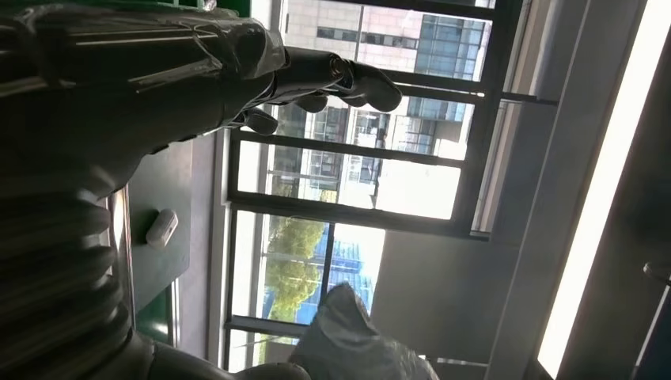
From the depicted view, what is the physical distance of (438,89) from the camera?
1972 millimetres

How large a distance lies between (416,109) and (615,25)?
1.012 m

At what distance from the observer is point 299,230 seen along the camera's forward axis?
7.476 ft

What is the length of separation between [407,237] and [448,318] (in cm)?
61.1

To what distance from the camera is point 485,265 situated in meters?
2.108

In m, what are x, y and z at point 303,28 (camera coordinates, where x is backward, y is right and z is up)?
(-2.054, -0.199, 1.000)

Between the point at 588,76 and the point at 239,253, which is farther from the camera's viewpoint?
the point at 239,253

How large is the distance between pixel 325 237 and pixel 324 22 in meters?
1.329

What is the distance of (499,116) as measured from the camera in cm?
194.5

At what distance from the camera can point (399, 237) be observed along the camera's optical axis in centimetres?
210.9

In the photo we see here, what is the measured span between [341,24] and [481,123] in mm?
1010

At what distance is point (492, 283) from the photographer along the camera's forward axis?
6.972ft

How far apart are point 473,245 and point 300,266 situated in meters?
1.128

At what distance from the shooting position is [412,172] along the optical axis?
2.105 m

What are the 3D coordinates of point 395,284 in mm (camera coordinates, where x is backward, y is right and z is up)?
(-2162, 373, -578)

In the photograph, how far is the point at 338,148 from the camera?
6.962 ft

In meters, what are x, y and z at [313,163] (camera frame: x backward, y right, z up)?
(-2.176, -0.144, 0.190)

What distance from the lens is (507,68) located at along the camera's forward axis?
187.6 centimetres

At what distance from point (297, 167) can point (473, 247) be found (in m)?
1.204
